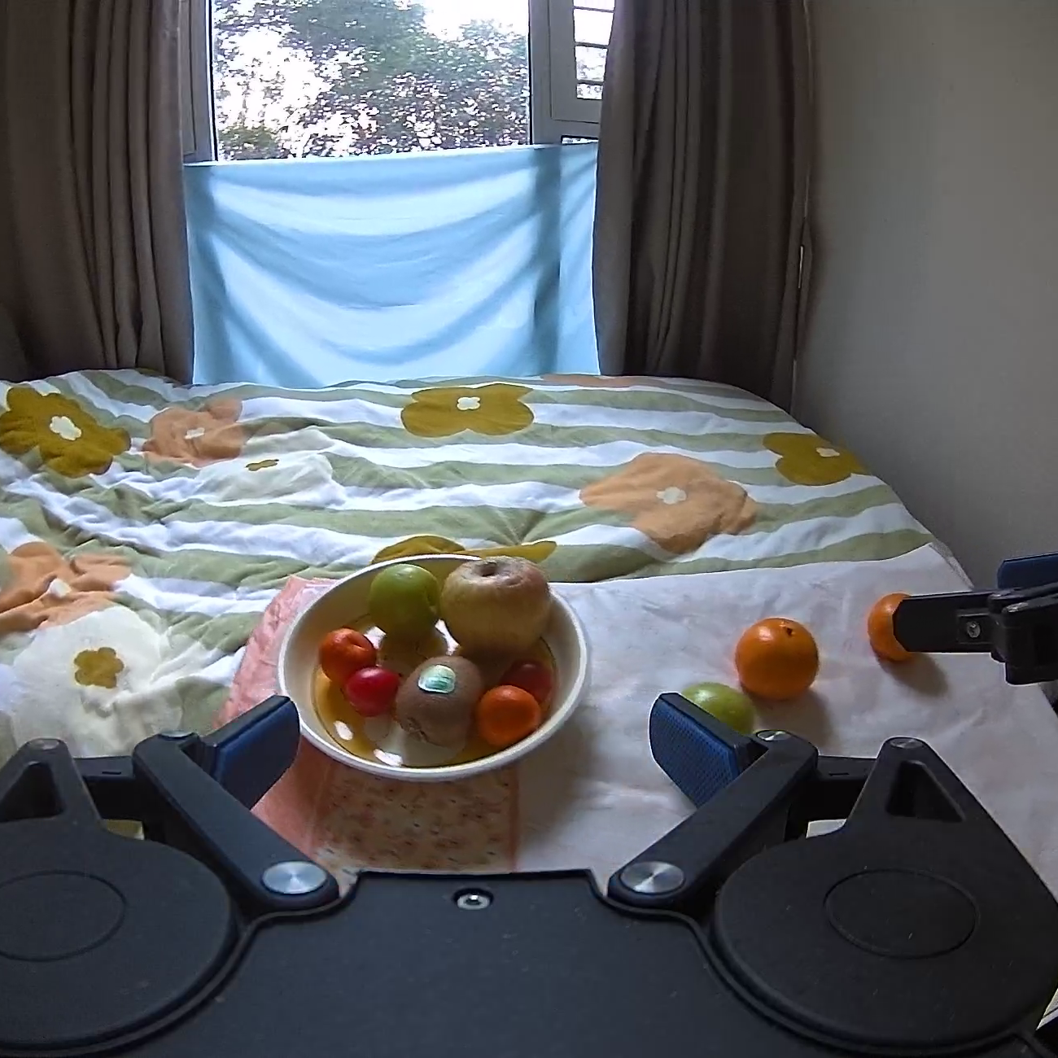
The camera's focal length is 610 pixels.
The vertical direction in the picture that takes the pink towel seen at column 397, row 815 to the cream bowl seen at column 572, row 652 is up.
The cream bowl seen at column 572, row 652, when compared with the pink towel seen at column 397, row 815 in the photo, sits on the right.
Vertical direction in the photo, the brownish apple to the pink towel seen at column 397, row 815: down.
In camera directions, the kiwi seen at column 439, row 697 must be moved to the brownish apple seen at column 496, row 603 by 3.3 centimeters right, 5.1 centimeters up and 3.6 centimeters forward.
